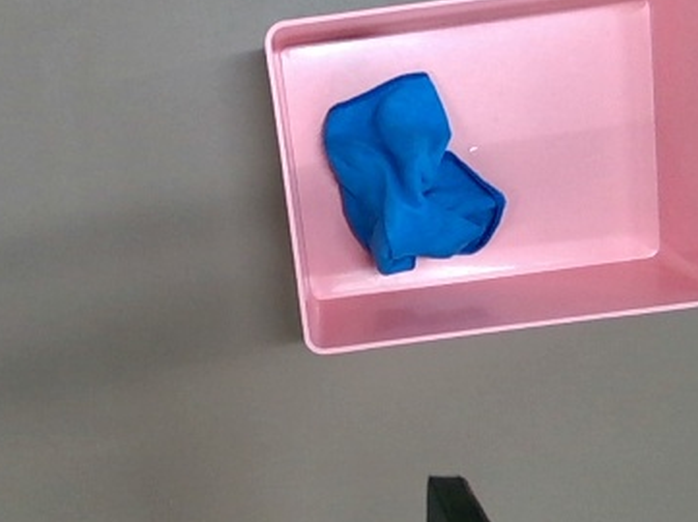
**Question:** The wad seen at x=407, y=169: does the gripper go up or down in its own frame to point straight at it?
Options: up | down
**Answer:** up

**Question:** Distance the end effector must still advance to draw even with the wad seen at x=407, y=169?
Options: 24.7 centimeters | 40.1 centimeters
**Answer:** 40.1 centimeters

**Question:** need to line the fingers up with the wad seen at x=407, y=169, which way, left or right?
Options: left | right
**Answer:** right

